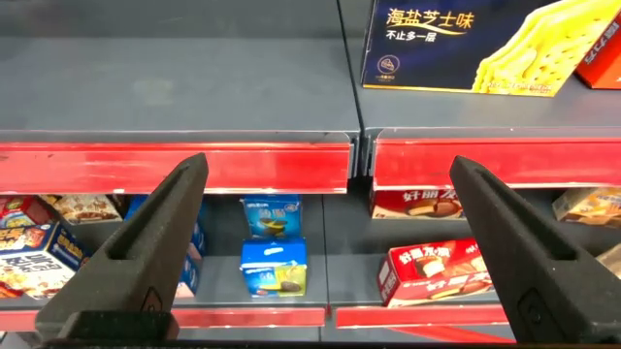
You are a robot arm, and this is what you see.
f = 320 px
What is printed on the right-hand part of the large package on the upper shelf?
It has a picture of yellow crackers or biscuits dotted with small holes.
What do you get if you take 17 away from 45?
28
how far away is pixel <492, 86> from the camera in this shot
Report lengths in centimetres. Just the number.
26.1
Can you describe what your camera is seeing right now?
Your two dark gripper fingers are in front of grey shelves with red front edges, holding colourful boxes and packets of packaged snacks.
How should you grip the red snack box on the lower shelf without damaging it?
Gently, by its sides, without crushing it
